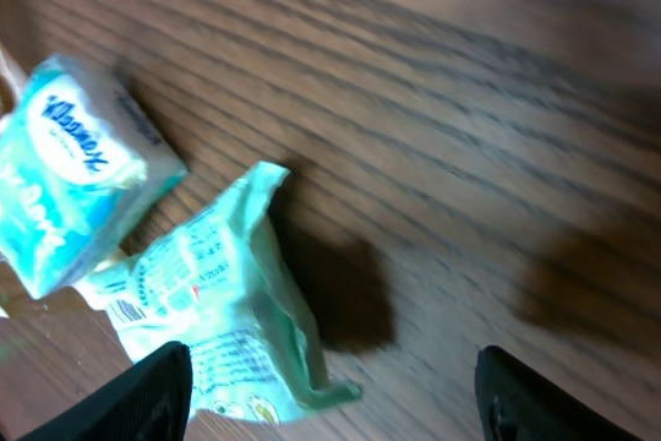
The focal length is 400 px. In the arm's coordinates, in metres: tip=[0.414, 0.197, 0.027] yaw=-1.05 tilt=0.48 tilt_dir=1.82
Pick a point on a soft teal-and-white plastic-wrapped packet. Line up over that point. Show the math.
Soft teal-and-white plastic-wrapped packet: at (203, 293)
Spot straight below the gripper: (392, 300)
Offset right in the image ≈ -0.051 m
Offset up in the image ≈ 0.004 m
Image right, in the arm's axes = (cos(yaw), sin(yaw)) = (cos(-1.05), sin(-1.05)) = (0.498, -0.867)
Image up, in the arm's axes = (-sin(yaw), cos(yaw)) = (0.867, 0.498)
Move = offset right × image right + offset up × image up = -0.051 × (0.498, -0.867) + 0.004 × (0.867, 0.498) = (-0.022, 0.046) m
Goal = tip + move = (0.414, 0.197) + (-0.022, 0.046) = (0.392, 0.243) m
Distance to move = √((-0.022)² + 0.046²) = 0.051 m
Lined up before moving (within 0.02 m)? 0.051 ≥ 0.02, so no
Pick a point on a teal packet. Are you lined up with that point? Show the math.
Teal packet: at (81, 164)
Spot straight below the gripper: (392, 300)
Offset right in the image ≈ -0.096 m
Offset up in the image ≈ 0.040 m
Image right, in the arm's axes = (cos(yaw), sin(yaw)) = (cos(-1.05), sin(-1.05)) = (0.498, -0.867)
Image up, in the arm's axes = (-sin(yaw), cos(yaw)) = (0.867, 0.498)
Move = offset right × image right + offset up × image up = -0.096 × (0.498, -0.867) + 0.040 × (0.867, 0.498) = (-0.013, 0.103) m
Goal = tip + move = (0.414, 0.197) + (-0.013, 0.103) = (0.401, 0.300) m
Distance to move = √((-0.013)² + 0.103²) = 0.104 m
Lined up (within 0.02 m)? 0.104 ≥ 0.02, so no
